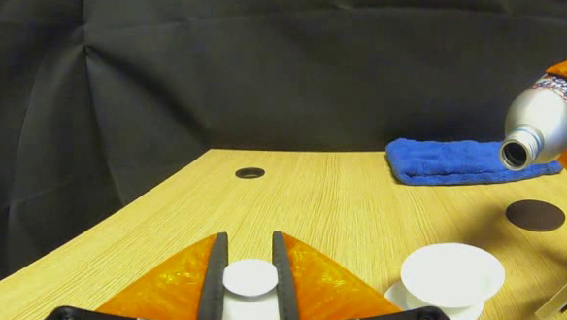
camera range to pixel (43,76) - 46cm.
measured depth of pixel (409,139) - 58cm.
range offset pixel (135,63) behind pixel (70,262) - 27cm.
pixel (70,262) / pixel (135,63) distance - 45cm.
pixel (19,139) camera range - 44cm.
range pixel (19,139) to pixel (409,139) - 76cm.
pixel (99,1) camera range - 46cm.
